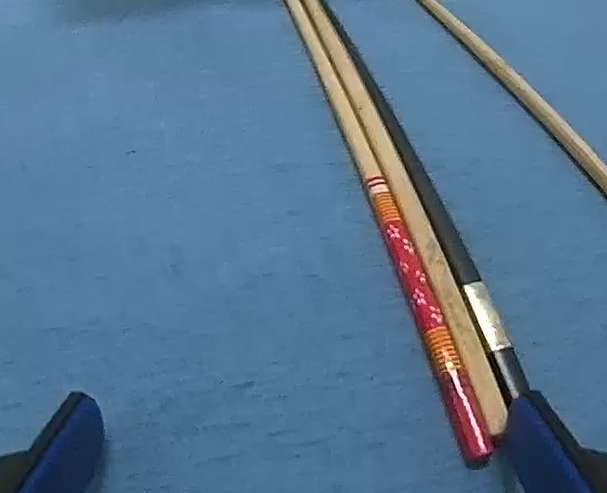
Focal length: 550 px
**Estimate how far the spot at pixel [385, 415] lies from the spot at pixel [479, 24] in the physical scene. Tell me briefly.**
I get 7.9 in.

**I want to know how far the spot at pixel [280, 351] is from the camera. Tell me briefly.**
Roughly 5.2 in.

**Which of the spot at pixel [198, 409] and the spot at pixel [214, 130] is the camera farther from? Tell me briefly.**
The spot at pixel [214, 130] is further.

